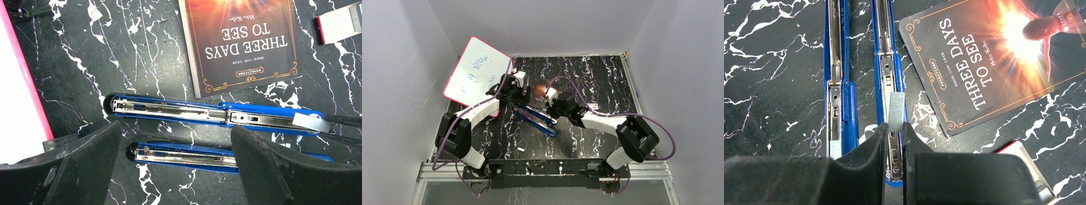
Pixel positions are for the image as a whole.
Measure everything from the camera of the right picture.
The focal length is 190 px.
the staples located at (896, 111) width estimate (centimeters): 1.2
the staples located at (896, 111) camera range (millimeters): 149
